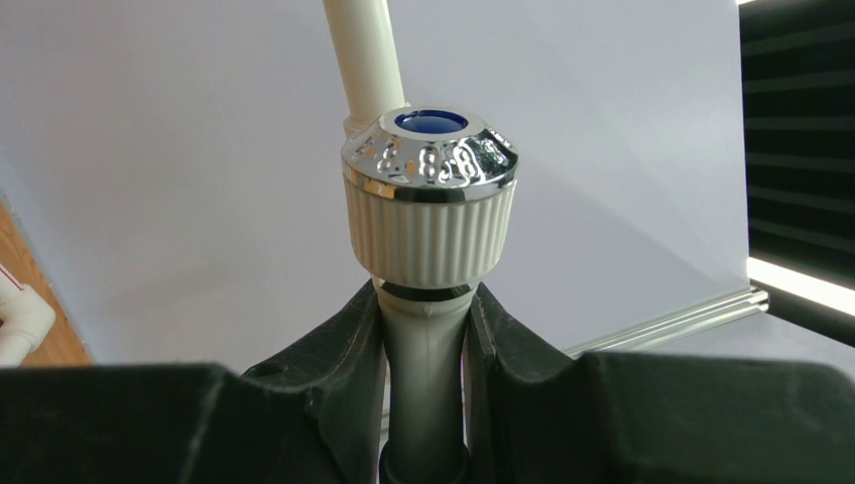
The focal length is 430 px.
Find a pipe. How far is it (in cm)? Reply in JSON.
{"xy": [369, 42], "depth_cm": 17.6}
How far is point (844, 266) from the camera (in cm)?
149.9
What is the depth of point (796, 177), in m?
1.591
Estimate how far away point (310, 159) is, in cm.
53.2
